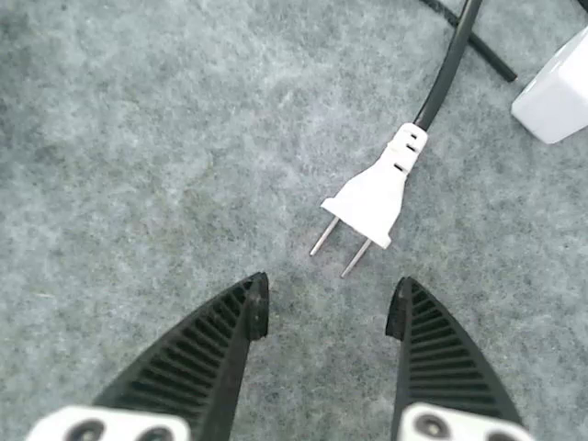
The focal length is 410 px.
Between point (427, 141) and point (96, 229), what's closest to the camera?
point (96, 229)

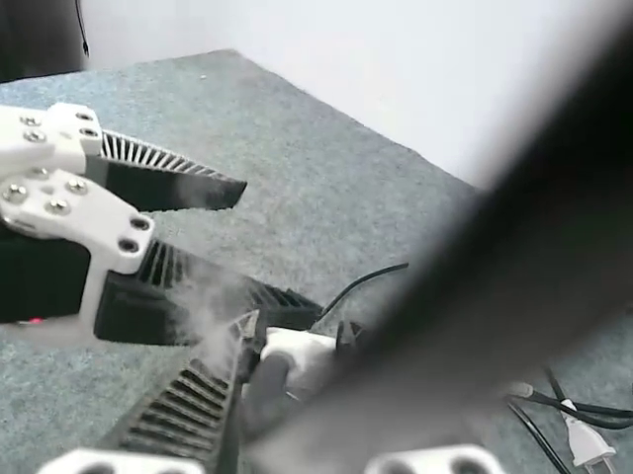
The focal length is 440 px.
Between point (200, 354) and point (270, 33), what's closest to the camera?
point (200, 354)

